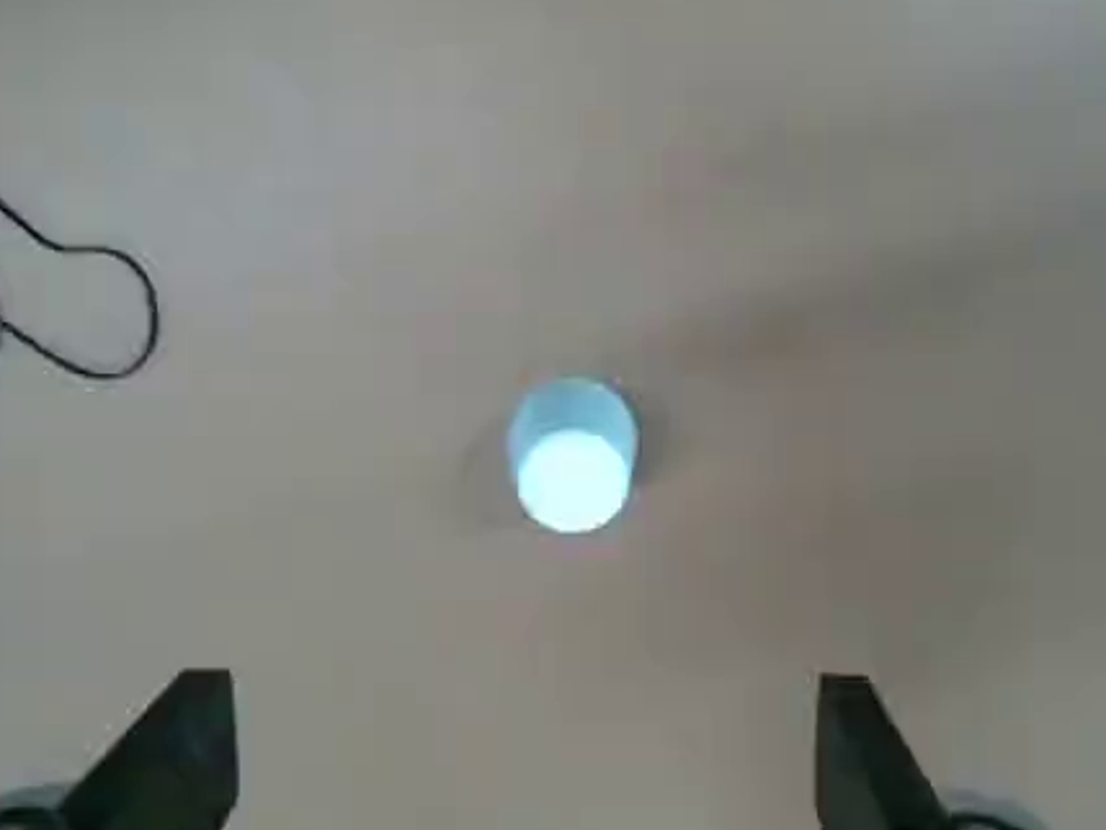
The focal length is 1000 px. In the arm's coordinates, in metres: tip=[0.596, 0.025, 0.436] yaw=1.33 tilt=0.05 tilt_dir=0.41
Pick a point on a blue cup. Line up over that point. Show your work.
Blue cup: pixel (573, 452)
Where the gripper would land: (558, 327)
Error right in the image ≈ 0.008 m
Error up in the image ≈ -0.054 m
Image right, in the arm's axes = (cos(yaw), sin(yaw)) = (cos(1.33), sin(1.33)) = (0.238, 0.971)
Image up, in the arm's axes = (-sin(yaw), cos(yaw)) = (-0.971, 0.238)
Move = error right * image right + error up * image up = 0.008 * (0.238, 0.971) + (-0.054) * (-0.971, 0.238) = (0.054, -0.005) m
Goal = tip + move = (0.596, 0.025) + (0.054, -0.005) = (0.650, 0.020) m
Distance to move = sqrt(0.054^2 + (-0.005)^2) = 0.054 m
Lined up already (within 0.02 m)? 0.054 >= 0.02, so no
